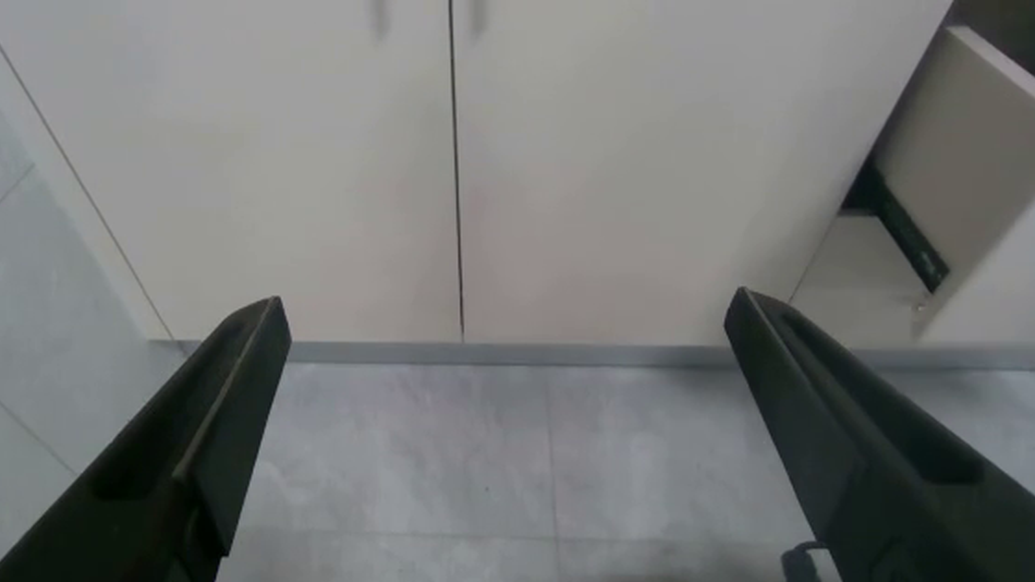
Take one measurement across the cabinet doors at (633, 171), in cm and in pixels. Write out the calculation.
Real size ~ 41.5 cm
Opposite edges: (461, 171), (856, 171)
Size in pixels = 856 - 461 = 395 px
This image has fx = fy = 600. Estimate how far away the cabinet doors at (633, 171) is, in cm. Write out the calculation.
Depth = focal length * real size / size in pixels = 600 * 41.5 / 395 = 63.0 cm
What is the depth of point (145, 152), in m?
0.622
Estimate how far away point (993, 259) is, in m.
0.497
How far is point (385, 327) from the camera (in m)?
0.827
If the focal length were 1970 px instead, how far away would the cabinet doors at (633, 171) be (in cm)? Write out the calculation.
Depth = focal length * real size / size in pixels = 1970 * 41.5 / 395 = 207.0 cm
